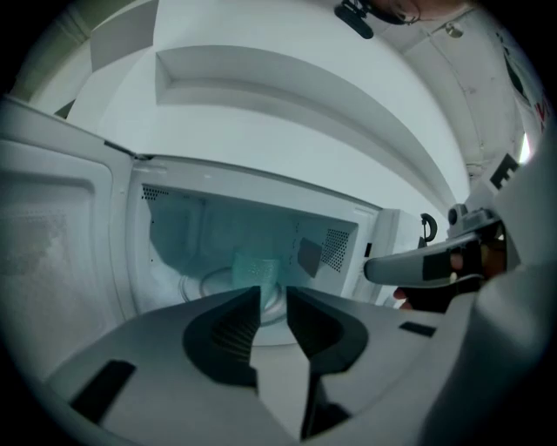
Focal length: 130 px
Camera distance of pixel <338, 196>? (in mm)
153 mm.

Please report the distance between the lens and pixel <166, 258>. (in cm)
20.2 cm.

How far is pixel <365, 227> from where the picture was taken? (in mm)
170 mm.

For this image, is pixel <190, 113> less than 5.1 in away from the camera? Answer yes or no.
No.

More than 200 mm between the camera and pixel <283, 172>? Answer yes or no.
Yes.

